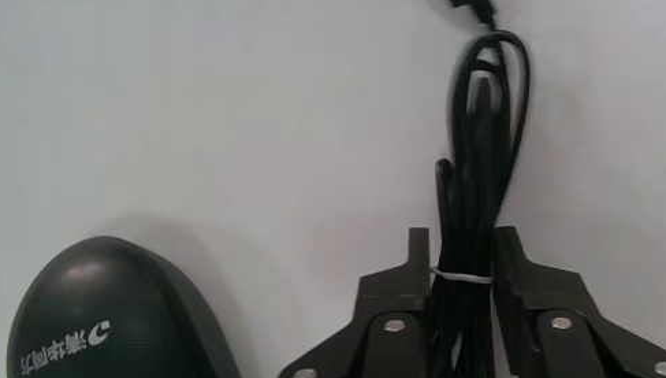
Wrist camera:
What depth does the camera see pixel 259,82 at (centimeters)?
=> 22 centimeters
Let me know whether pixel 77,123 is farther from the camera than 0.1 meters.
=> yep
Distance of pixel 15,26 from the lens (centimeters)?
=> 26 centimeters
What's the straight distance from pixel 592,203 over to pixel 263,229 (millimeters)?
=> 112 millimeters
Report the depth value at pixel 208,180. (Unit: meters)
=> 0.23 meters
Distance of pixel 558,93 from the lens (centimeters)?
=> 18 centimeters
